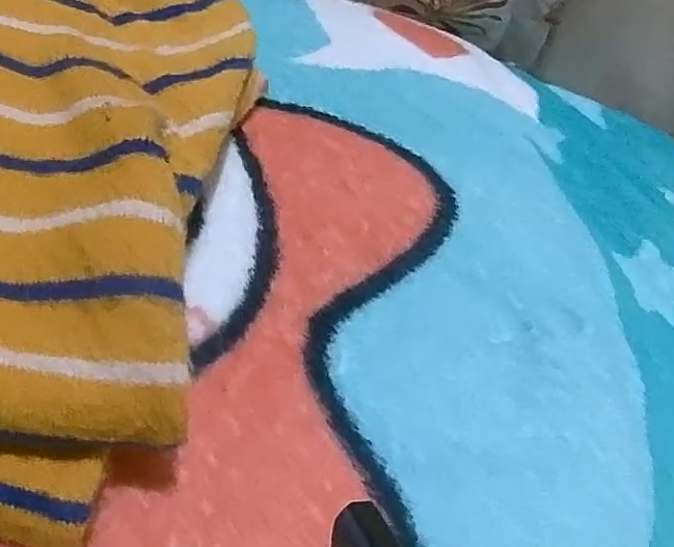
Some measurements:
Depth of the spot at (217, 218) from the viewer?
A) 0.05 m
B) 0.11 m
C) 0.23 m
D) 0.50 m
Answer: C) 0.23 m
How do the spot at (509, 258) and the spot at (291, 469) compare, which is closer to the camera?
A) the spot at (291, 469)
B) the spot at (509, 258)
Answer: A) the spot at (291, 469)
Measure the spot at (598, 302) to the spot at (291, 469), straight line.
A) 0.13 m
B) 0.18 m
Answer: B) 0.18 m
